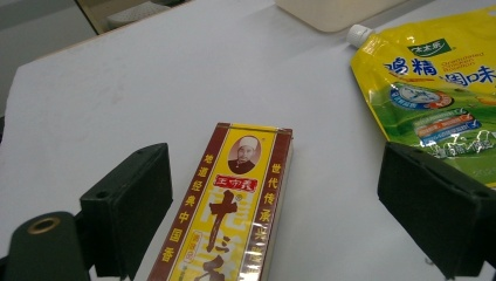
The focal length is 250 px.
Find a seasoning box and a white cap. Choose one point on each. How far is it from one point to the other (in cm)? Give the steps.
Seasoning box: at (218, 247), depth ≈ 13.7 cm
White cap: at (358, 33), depth ≈ 25.6 cm
Gap in the image plane ≈ 21.0 cm
Depth gap = 25.6 - 13.7 = 11.9 cm
Total distance = sqrt(gap in the image plane^2 + depth gap^2) = sqrt(21.0^2 + 11.9^2) = 24.1 cm
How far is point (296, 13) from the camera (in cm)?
31.6
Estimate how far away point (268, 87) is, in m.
0.253
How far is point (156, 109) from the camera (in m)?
0.257
